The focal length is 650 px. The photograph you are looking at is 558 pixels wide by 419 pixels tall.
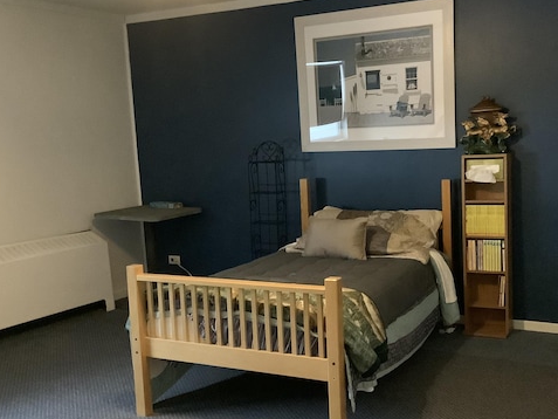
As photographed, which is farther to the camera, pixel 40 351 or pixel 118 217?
pixel 118 217

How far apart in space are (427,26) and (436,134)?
694 millimetres

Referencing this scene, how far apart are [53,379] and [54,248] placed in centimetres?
125

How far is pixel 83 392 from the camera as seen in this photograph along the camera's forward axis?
3484 millimetres

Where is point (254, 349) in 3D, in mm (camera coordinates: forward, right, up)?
(2868, -109, -620)

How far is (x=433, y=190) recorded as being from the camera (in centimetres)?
434

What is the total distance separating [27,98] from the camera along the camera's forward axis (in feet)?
15.5

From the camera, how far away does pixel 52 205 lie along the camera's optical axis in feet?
16.0

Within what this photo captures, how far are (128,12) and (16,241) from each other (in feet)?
6.60

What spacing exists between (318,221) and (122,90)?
2.25 m

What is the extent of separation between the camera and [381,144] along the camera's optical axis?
14.6 ft

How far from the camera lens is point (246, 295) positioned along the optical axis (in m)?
3.04

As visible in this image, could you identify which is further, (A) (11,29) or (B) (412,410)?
(A) (11,29)

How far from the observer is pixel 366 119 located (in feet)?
14.8

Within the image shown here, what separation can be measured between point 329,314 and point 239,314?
53 cm

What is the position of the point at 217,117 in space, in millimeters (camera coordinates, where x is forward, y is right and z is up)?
(5154, -485, 720)

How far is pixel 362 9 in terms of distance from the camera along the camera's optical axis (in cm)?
441

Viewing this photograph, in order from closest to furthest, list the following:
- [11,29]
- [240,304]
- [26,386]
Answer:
[240,304] < [26,386] < [11,29]

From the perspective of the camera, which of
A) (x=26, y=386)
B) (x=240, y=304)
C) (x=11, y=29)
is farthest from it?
(x=11, y=29)

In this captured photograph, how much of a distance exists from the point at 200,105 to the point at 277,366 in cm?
291

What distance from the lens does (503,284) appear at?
13.0ft

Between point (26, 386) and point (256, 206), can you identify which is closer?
point (26, 386)

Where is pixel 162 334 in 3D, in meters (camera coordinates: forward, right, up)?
(3.08, -0.55, -0.59)
